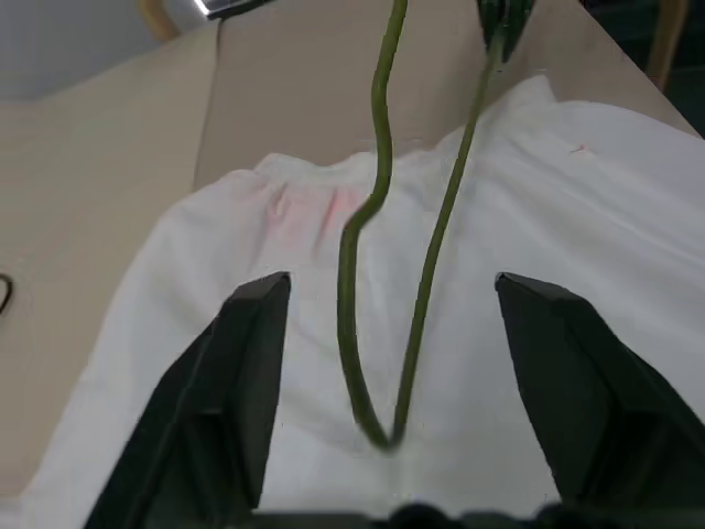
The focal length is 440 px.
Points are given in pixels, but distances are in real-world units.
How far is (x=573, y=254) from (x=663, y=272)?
1.74 inches

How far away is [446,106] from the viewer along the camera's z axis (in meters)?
0.354

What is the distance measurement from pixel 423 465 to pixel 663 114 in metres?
0.269

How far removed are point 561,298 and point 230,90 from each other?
1.666 feet

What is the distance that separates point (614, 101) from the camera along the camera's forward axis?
29.7 cm

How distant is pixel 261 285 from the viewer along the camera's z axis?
0.294 feet

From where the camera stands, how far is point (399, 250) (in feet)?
0.919

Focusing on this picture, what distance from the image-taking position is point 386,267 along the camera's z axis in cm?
27.6

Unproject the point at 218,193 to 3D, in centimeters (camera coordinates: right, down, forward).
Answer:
(-11.3, -6.3, 38.0)

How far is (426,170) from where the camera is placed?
31.3 cm

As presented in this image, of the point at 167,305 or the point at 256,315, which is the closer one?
the point at 256,315

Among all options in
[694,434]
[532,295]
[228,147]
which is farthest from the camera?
[228,147]

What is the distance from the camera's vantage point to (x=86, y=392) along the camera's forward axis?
0.986ft

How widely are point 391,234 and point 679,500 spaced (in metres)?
0.237

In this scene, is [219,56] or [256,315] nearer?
[256,315]

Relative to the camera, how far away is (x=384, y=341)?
250 millimetres

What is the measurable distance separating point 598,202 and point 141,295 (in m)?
0.320

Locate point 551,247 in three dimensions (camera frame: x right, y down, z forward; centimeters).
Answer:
(11.8, -1.1, 25.0)

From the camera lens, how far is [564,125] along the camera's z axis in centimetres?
28.5

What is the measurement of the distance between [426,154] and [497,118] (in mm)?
56

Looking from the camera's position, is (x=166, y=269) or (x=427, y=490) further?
(x=166, y=269)

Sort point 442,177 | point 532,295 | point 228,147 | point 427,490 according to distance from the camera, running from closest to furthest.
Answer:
point 532,295
point 427,490
point 442,177
point 228,147

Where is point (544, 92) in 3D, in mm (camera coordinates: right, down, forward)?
(141, -125, 306)
